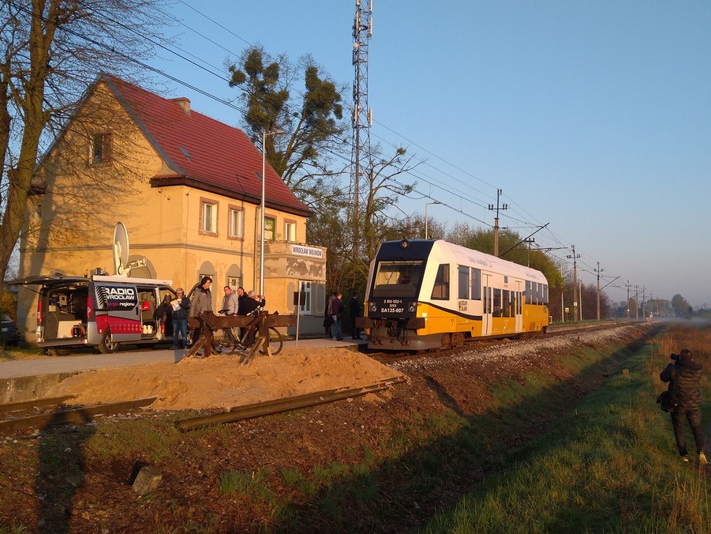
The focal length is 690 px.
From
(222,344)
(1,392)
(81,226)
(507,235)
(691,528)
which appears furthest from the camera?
(507,235)

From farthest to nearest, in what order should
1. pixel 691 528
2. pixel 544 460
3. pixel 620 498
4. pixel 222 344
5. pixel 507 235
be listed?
pixel 507 235 → pixel 222 344 → pixel 544 460 → pixel 620 498 → pixel 691 528

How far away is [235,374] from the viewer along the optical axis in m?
12.3

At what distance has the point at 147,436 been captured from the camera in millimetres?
8312

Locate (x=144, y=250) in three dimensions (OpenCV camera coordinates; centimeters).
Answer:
(-861, -69, 2859)

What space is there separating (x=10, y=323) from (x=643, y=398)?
72.7ft

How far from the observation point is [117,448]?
7.86 m

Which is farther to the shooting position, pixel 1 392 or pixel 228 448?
pixel 1 392

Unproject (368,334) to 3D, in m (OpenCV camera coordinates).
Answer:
(0.40, 1.97, 20.19)

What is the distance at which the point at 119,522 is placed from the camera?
6392 mm

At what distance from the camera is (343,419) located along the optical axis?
1123 centimetres

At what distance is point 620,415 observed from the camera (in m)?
12.8

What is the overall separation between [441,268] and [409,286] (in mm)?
1135

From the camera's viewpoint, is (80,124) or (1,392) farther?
(80,124)

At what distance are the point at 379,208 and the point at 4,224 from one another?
76.8ft

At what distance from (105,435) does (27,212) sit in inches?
949

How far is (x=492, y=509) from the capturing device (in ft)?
24.1

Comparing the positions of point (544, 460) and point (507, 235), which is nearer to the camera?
point (544, 460)

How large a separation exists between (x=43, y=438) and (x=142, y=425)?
4.06 feet

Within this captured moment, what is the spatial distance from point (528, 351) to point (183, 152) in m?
16.7

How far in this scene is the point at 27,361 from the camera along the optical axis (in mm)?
15945

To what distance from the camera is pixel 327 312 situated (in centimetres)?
2928

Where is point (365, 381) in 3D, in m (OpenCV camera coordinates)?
(0.21, 2.28, 13.85)
